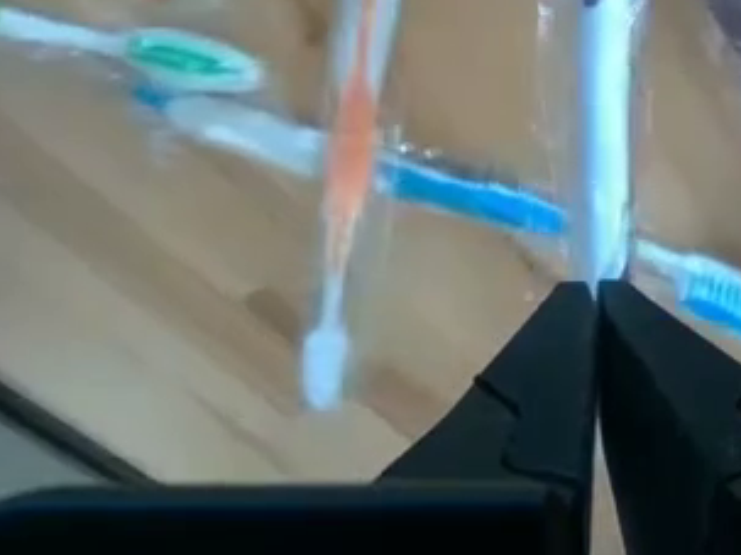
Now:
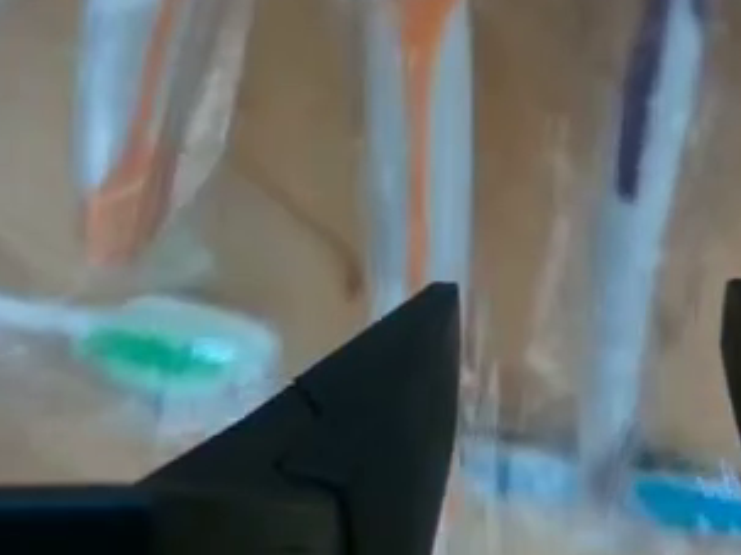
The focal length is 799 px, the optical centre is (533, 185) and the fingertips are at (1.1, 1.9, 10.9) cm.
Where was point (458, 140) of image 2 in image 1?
out of view
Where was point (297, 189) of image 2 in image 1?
out of view
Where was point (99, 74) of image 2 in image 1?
out of view
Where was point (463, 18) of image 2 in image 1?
out of view
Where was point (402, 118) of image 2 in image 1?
out of view
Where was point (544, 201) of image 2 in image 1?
out of view
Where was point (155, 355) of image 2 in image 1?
[187, 60]
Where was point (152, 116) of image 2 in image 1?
out of view
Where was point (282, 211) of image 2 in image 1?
out of view
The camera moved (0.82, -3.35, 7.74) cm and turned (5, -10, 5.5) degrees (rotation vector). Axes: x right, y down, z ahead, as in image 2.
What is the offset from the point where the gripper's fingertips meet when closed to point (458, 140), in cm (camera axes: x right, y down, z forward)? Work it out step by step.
In image 1: out of view, so can't triangulate
Depth by eye: about 11.2 cm
Right of the camera = (x - centre x) * depth / focal length = (458 - 533) * 11.2 / 799 = -1.1 cm
Down from the camera = (y - centre y) * depth / focal length = (140 - 185) * 11.2 / 799 = -0.6 cm
Offset = (right, down, depth) - fingertips = (-1.1, -0.6, 11.2) - (1.1, 1.9, 10.9) = (-2.2, -2.5, 0.3) cm
Would the fingertips close on that exact spot? no
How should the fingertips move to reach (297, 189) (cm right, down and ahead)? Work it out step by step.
In image 1: out of view, so can't triangulate
Depth by eye: about 11.9 cm
Right of the camera = (x - centre x) * depth / focal length = (297 - 533) * 11.9 / 799 = -3.5 cm
Down from the camera = (y - centre y) * depth / focal length = (189 - 185) * 11.9 / 799 = 0.1 cm
Offset = (right, down, depth) - fingertips = (-3.5, 0.1, 11.9) - (1.1, 1.9, 10.9) = (-4.6, -1.8, 1.0) cm
Would the fingertips close on that exact spot? no
